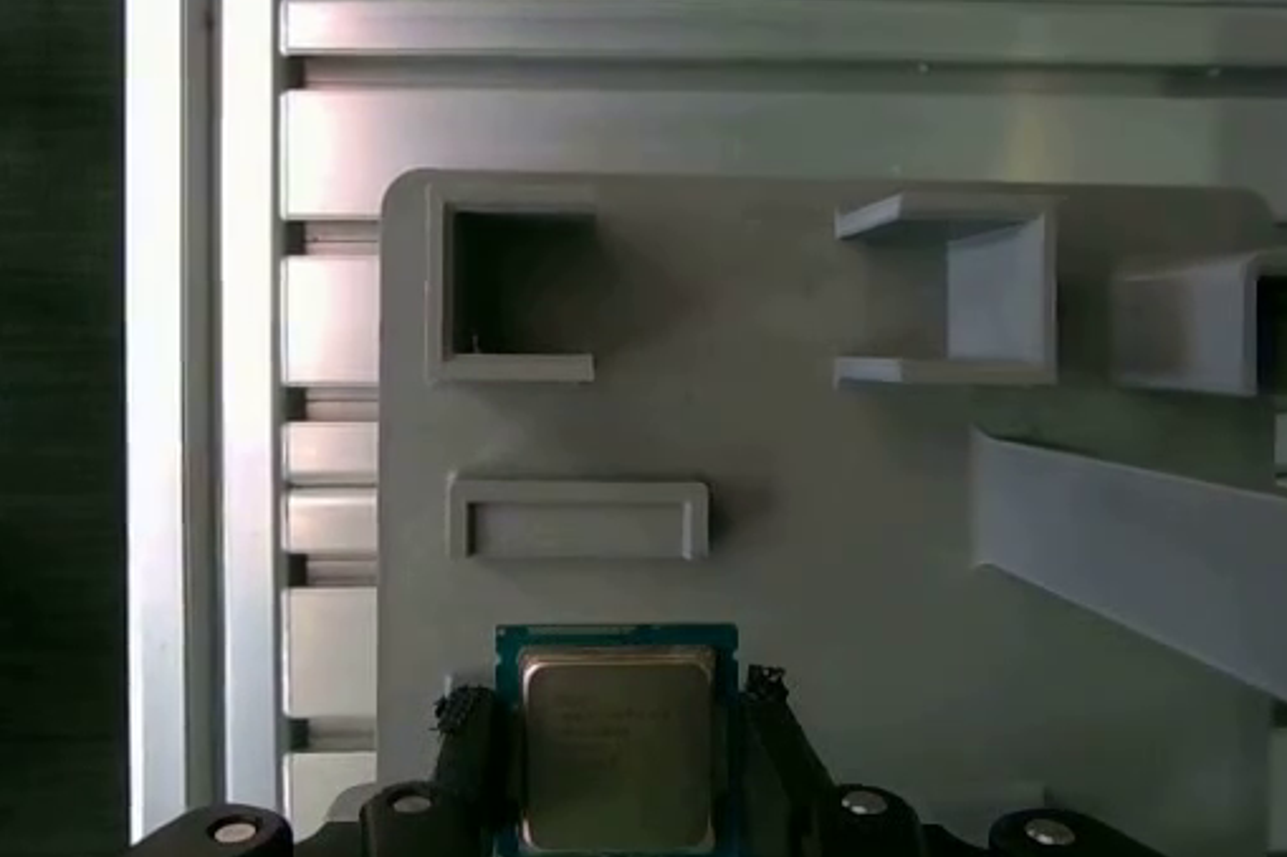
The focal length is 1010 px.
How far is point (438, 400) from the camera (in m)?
0.235
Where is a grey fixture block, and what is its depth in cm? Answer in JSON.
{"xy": [1252, 322], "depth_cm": 20.3}
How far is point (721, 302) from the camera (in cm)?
23.8
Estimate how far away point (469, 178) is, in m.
0.238
